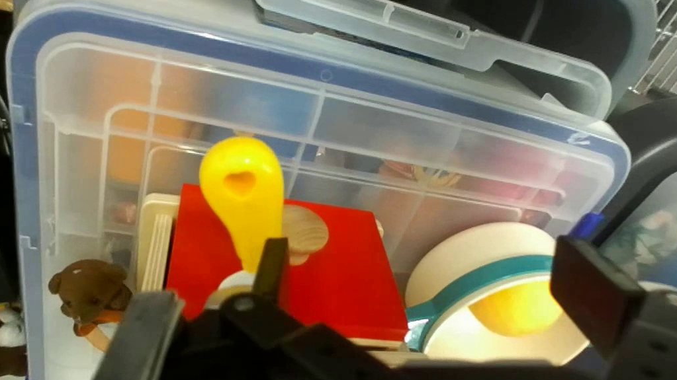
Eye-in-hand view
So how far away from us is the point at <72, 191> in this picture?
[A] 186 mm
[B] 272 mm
B

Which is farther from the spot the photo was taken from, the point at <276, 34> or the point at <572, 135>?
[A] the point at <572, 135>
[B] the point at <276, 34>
A

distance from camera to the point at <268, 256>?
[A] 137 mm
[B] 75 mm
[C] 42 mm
A

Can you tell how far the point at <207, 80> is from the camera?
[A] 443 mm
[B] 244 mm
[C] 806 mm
B

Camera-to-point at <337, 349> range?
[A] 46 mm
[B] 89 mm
B

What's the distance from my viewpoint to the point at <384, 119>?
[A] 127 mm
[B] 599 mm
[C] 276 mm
C

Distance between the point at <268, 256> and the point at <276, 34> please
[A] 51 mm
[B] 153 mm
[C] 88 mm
B

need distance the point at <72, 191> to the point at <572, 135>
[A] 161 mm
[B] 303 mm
B

